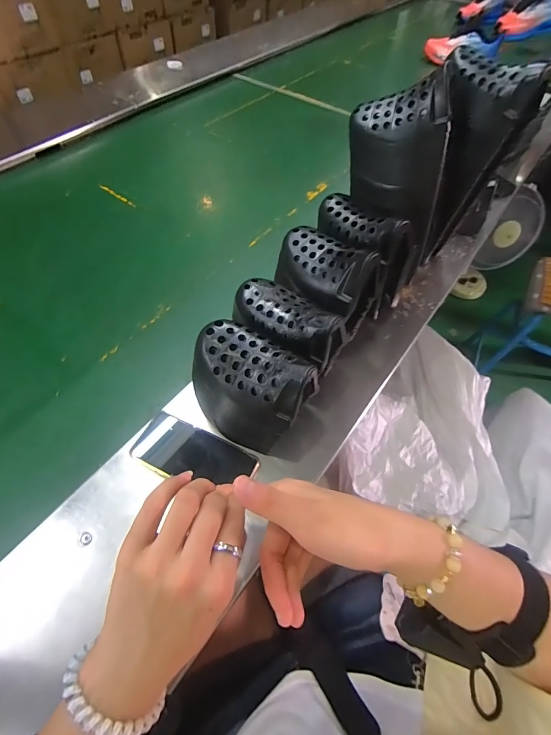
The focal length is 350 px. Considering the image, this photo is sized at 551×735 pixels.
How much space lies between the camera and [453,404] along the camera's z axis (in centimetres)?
94.7

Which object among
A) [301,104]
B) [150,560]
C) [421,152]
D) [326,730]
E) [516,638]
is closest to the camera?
[150,560]

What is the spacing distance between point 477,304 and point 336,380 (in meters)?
1.50

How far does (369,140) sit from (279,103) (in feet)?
2.93

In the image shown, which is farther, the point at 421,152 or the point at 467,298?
the point at 467,298

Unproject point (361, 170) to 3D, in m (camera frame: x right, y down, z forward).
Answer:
(0.136, -0.311, 0.559)

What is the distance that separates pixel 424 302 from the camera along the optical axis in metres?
0.65

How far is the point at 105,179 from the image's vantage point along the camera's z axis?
2.875ft

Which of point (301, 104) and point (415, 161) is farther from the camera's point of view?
point (301, 104)

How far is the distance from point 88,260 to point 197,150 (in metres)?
0.49

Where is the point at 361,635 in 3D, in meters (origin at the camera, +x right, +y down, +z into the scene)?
(0.114, 0.354, 0.467)

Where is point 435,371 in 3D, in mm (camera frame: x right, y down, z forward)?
(461, 12, 1019)

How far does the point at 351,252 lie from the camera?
46.4cm

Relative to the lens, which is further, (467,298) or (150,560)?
(467,298)

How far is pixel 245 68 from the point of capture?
4.636 ft

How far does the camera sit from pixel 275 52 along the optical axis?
4.795 ft

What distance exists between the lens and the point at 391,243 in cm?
47.9

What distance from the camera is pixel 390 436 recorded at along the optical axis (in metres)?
0.80

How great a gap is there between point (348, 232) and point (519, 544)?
805mm

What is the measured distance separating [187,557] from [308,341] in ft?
0.85

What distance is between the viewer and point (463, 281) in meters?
1.73

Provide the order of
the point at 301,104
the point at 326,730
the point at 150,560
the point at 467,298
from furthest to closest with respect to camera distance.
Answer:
1. the point at 467,298
2. the point at 301,104
3. the point at 326,730
4. the point at 150,560

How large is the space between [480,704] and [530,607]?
21.5 cm
